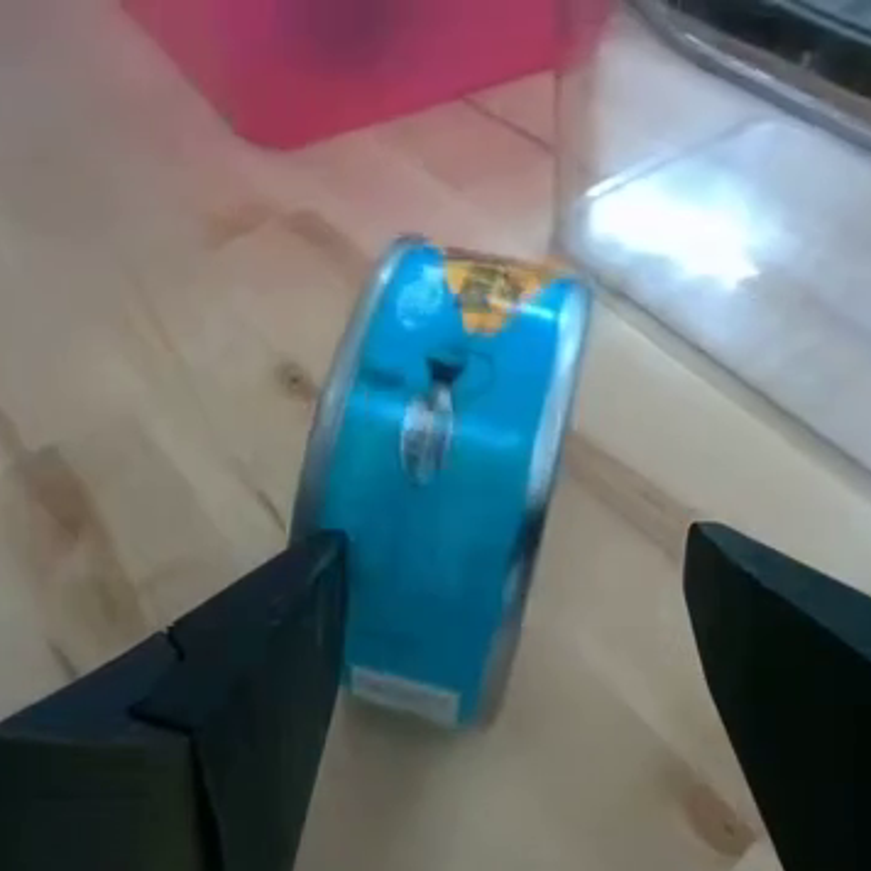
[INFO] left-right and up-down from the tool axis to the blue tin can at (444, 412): left by 13 millimetres, then up by 20 millimetres
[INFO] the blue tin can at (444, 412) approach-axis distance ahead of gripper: 6 millimetres
